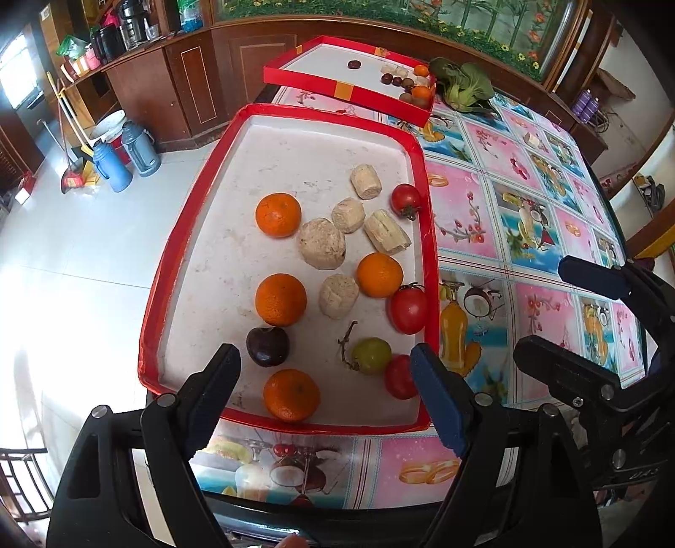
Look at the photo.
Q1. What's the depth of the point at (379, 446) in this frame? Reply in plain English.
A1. 0.161 m.

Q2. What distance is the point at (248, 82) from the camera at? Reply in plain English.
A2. It's roughly 1.058 m from the lens.

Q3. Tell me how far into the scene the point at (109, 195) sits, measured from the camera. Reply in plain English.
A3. About 1.144 m from the camera.

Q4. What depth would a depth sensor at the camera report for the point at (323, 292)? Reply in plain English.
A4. Somewhere near 0.179 m.

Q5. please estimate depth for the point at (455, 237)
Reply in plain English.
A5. The depth is 0.242 m.

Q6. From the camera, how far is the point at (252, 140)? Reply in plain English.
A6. Somewhere near 0.255 m.

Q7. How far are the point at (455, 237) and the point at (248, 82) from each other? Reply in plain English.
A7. Looks like 1.393 m.

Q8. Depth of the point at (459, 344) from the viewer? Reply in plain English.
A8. I'd say 0.198 m.

